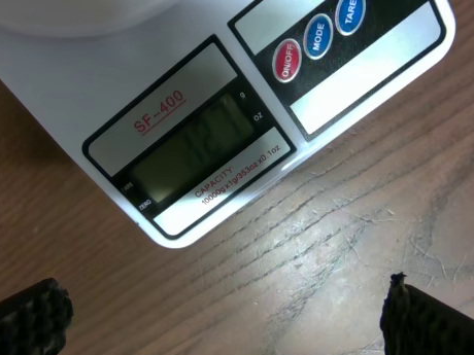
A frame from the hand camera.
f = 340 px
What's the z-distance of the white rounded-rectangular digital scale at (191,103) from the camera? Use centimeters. Approx. 13.0 cm
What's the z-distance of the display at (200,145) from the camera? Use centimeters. Approx. 13.6 cm
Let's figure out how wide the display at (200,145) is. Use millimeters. Approx. 20 mm
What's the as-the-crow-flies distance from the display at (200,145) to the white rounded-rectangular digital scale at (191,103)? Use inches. Approx. 0.7 in
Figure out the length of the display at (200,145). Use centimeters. Approx. 5.1 cm
